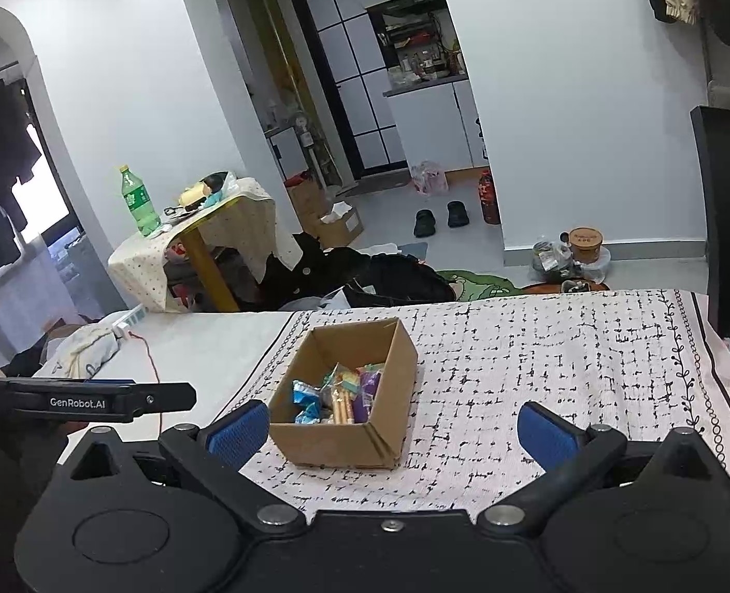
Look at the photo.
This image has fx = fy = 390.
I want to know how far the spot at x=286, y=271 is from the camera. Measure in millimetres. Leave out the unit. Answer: 1752
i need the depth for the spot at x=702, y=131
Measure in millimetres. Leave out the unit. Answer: 318
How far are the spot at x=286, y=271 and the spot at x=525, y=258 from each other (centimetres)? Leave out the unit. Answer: 105.7
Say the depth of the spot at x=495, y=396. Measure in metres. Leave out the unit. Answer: 0.495
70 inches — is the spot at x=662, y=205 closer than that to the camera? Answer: Yes.
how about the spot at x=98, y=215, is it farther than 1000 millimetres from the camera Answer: Yes.
